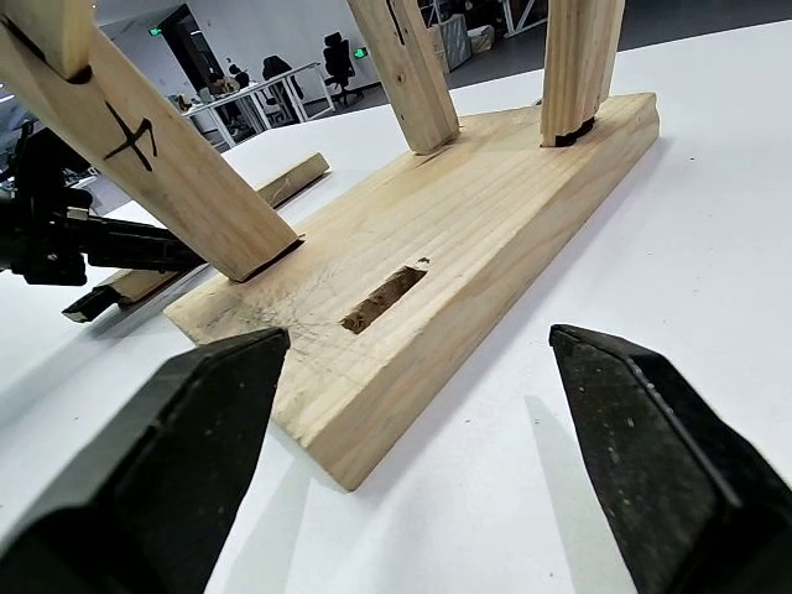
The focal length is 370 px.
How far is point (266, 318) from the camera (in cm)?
15.7
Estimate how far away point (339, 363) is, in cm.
11.8
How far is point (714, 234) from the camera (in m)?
0.137
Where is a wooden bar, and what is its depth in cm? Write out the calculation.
Location: (391, 25)
Edges: (382, 79), (434, 57)
Span in the image = sqrt((434 - 382)**2 + (79 - 57)**2) = 56 px
Actual span ~ 3.4 cm
Depth = focal length * actual span / span in the image = 370 * 3.4 / 56 = 22.5 cm
